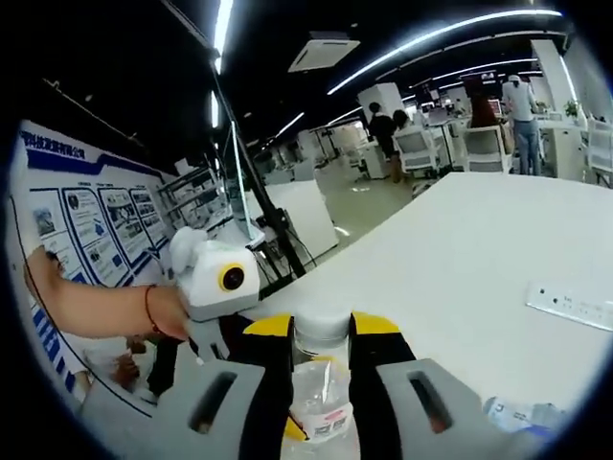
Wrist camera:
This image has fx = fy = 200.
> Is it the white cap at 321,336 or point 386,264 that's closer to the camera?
The white cap at 321,336
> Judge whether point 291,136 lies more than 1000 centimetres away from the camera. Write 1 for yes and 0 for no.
0
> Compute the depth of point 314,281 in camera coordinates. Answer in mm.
458 millimetres
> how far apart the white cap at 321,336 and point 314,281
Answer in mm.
365 millimetres
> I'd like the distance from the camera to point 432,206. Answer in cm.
56.2 centimetres
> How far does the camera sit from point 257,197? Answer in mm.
559 millimetres
